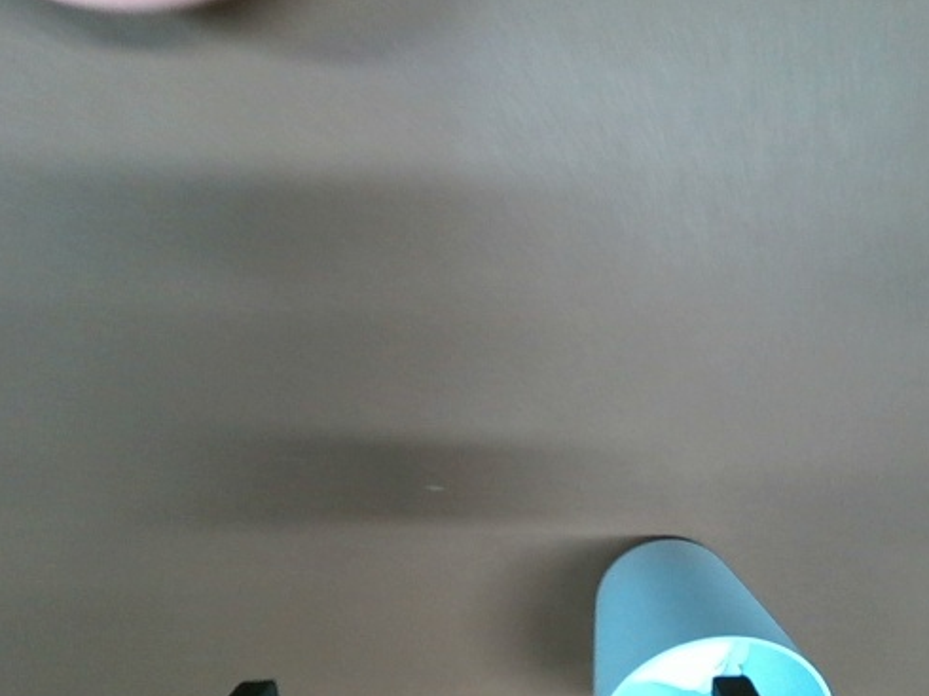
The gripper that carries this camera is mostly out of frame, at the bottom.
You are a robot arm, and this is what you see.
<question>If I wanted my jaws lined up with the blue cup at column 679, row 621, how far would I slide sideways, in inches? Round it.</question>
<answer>I'd say 2 in to the right.</answer>
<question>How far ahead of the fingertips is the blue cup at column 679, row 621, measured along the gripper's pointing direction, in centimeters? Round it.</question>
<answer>Roughly 6 cm ahead of the tips.</answer>
